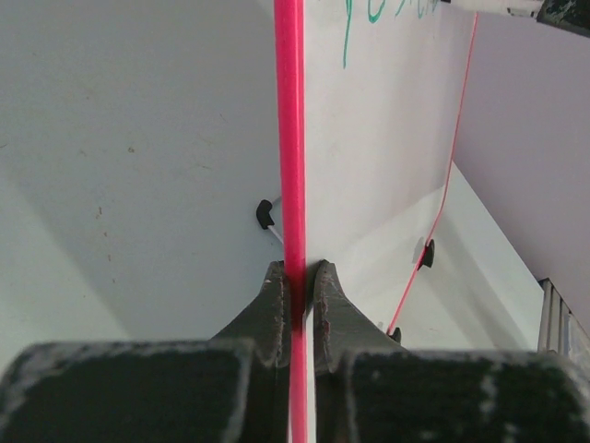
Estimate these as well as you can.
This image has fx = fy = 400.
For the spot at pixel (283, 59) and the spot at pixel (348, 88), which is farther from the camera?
The spot at pixel (348, 88), by depth.

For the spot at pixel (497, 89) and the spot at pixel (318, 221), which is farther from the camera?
The spot at pixel (497, 89), by depth.

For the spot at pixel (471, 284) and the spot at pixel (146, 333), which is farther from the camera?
The spot at pixel (471, 284), by depth.

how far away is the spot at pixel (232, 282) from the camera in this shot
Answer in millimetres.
Somewhere near 285 mm.

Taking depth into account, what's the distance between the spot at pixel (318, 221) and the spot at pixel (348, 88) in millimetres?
Around 43 mm, point to point.

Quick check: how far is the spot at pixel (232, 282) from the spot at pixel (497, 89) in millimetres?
Close to 635 mm.

